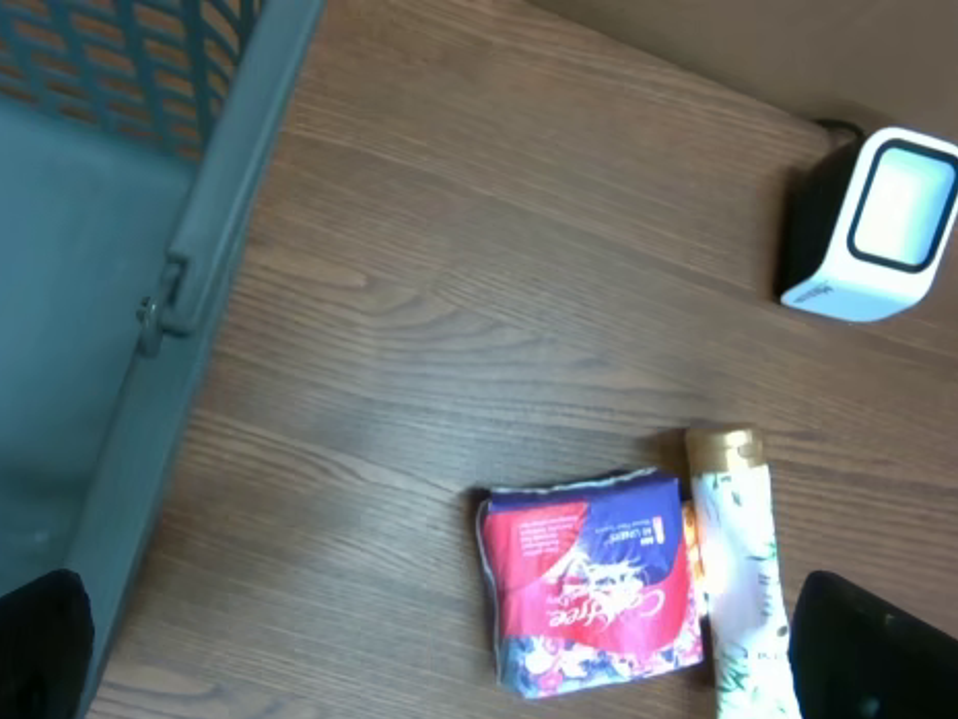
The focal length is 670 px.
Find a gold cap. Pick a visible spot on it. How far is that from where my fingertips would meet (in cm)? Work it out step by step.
Where the fingertips would meet: pixel (423, 609), depth ≈ 9.5 cm
Gold cap: pixel (726, 450), depth ≈ 44.0 cm
Forward = object depth - fingertip depth = 44.0 - 9.5 = 34.5 cm
Right of the fingertips ≈ 19.6 cm
Down from the fingertips ≈ 1.7 cm
Total distance = √(forward² + right² + down²) = √(34.5² + 19.6² + 1.7²) = 39.7 cm
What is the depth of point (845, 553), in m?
0.511
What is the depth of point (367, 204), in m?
0.476
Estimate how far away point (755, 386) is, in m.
0.515
